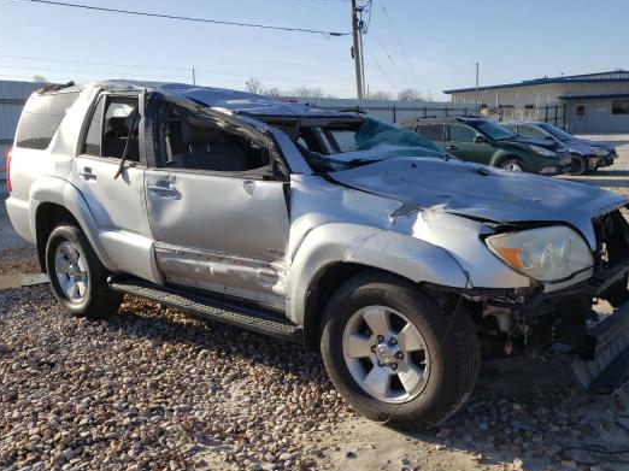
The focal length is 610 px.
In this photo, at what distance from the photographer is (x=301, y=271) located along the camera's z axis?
3.57 m

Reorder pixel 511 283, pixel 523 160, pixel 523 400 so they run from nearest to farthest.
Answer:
pixel 511 283, pixel 523 400, pixel 523 160

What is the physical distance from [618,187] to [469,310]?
11950mm

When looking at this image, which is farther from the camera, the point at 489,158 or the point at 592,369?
the point at 489,158

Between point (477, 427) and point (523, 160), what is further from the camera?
point (523, 160)

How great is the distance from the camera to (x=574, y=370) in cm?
324

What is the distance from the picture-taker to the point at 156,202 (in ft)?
14.5

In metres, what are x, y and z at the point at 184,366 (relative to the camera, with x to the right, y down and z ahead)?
(-0.90, 0.92, 4.30)

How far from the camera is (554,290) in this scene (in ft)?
10.0

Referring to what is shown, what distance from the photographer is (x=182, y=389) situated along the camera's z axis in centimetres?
395

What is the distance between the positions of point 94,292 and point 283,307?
208 cm

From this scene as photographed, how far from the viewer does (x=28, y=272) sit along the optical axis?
23.9 feet

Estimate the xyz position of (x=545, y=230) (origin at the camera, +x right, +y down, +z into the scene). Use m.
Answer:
(1.19, -0.03, 3.11)

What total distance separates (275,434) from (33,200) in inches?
134

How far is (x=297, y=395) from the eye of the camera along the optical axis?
3.81m

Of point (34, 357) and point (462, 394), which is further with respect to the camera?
point (34, 357)

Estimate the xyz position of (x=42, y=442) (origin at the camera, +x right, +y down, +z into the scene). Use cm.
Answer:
(-147, 112, 335)

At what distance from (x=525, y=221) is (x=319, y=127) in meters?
2.11

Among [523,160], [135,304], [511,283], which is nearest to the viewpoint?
[511,283]

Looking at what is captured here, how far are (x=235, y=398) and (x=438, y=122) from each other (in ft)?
38.2

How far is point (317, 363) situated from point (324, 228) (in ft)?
3.98

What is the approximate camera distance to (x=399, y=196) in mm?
3445

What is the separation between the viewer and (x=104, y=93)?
16.7ft
